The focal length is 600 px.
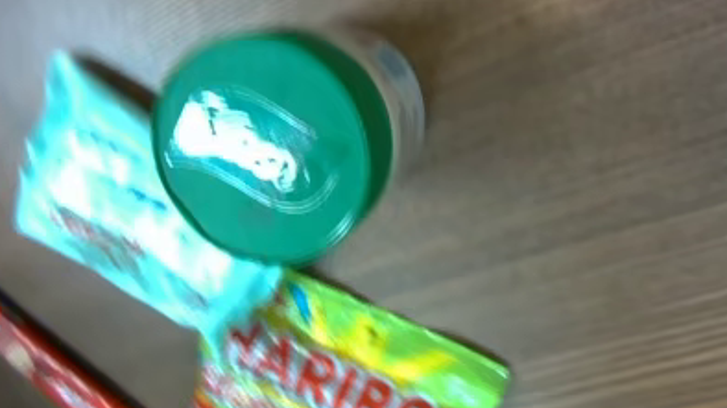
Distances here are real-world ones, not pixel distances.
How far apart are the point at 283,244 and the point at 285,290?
0.101 metres

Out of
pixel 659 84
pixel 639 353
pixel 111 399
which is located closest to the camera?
pixel 659 84

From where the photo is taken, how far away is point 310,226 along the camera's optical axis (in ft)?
0.570

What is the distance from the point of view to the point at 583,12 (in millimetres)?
214

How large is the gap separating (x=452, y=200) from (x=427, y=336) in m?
0.064

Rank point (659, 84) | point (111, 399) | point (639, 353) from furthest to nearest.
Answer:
point (111, 399), point (639, 353), point (659, 84)

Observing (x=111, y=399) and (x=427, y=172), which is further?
(x=111, y=399)

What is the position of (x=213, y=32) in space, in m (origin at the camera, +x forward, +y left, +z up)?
(0.256, 0.061, 0.070)

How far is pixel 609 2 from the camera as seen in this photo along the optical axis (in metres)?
0.211

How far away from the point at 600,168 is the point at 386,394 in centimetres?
13.3

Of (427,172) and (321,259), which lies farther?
(321,259)

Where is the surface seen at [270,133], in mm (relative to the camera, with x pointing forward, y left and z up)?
(167, 25, 19)

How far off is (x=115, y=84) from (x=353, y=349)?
158mm

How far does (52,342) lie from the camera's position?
1.094ft

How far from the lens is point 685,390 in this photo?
0.241 meters

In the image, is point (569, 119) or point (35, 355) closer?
point (569, 119)

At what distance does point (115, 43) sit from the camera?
271mm

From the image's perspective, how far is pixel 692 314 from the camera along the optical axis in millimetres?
231

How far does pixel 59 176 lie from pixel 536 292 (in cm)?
20.9

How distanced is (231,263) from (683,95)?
187 millimetres

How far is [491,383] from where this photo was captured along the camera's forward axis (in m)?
0.258

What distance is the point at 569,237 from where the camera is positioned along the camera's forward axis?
23.7 cm

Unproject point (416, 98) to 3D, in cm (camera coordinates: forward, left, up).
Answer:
(22.2, -2.0, 3.8)
